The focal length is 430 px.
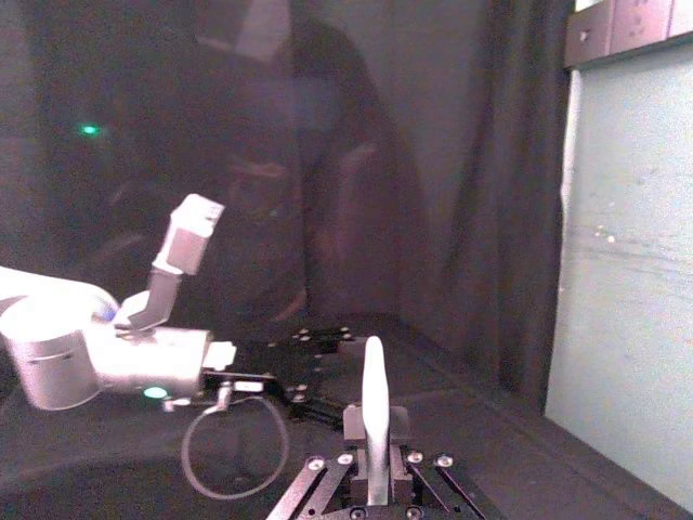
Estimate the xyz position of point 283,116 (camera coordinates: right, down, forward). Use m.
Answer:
(-0.112, -0.258, 0.760)

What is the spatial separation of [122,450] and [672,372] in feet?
2.528

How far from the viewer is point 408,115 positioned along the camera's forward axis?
0.800m

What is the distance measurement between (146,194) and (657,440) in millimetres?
947

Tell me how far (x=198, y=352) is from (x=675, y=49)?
0.775 meters

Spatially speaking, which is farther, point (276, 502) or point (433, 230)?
point (433, 230)

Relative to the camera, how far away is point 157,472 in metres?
0.399

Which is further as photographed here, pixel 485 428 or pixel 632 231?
pixel 632 231

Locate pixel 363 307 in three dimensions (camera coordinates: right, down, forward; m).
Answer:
(0.036, 0.096, 0.889)

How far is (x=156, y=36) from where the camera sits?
685 mm

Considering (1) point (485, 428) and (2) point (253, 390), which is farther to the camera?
(1) point (485, 428)

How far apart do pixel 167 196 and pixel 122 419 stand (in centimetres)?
39.9

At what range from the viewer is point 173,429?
1.535 feet

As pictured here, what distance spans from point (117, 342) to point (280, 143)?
0.516 m

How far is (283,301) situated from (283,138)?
313 mm

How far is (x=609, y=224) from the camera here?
2.433ft

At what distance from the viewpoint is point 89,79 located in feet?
2.224

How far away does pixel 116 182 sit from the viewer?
723mm

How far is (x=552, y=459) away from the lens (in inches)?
17.03

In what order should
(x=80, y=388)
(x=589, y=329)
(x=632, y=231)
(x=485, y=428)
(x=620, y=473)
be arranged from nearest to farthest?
(x=80, y=388), (x=620, y=473), (x=485, y=428), (x=632, y=231), (x=589, y=329)

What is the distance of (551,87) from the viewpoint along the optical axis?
771 mm

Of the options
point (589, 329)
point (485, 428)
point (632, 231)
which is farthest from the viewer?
point (589, 329)

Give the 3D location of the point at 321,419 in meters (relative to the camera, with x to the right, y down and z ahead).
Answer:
(-0.020, 0.128, 0.344)
